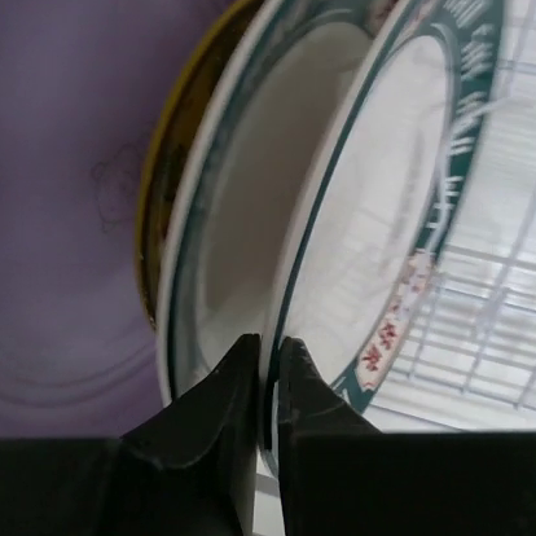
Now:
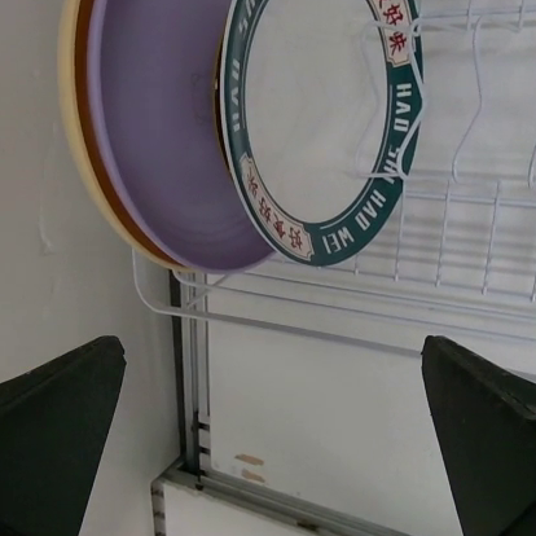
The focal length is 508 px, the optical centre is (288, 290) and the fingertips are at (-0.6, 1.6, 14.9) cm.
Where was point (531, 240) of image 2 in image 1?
[521, 330]
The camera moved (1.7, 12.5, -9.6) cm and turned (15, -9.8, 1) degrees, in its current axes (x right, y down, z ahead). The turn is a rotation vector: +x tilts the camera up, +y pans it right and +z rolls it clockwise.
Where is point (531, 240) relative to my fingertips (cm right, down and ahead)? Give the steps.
Same point in image 1: (521, 330)
Lens distortion: small
Corrected for the turn = (521, 330) rotated by (-15, 9.8, -1) degrees = (658, 477)
Disparity in y = 477 - 240 = 237 px
Pixels from centre = 477 - 290 = 187 px
Depth = (focal length * move down - pixels from centre * move ahead) / disparity = (508 * 12.5 - 187 * (-9.6)) / 237 = (6350 - (-1795.2)) / 237 = 8145.2 / 237 = 34.4 cm
Right of the camera: about 16.6 cm
Down from the camera: about -3.5 cm
From the fingertips = (right, down, depth) - fingertips = (16.6, -3.5, 34.4) - (-0.6, 1.6, 14.9) = (17.2, -5.1, 19.5) cm
Between the fingers? no
